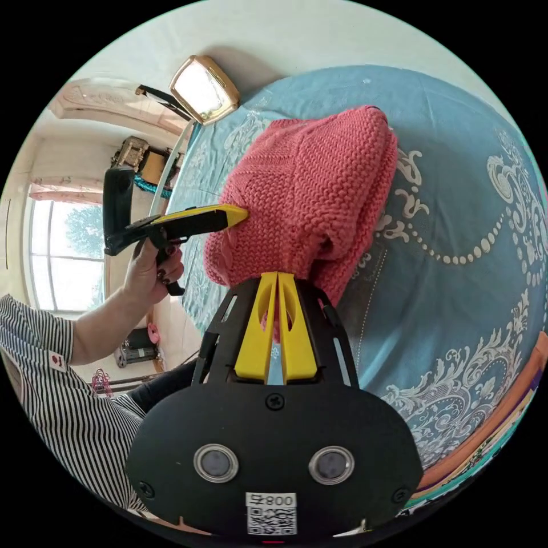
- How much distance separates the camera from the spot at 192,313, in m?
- 0.446 m
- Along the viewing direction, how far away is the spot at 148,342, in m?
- 2.630 m
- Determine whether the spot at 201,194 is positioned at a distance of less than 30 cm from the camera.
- no
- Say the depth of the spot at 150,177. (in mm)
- 1384 mm
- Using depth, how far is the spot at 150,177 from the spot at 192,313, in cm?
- 211.3 cm
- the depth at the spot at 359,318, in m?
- 0.191 m
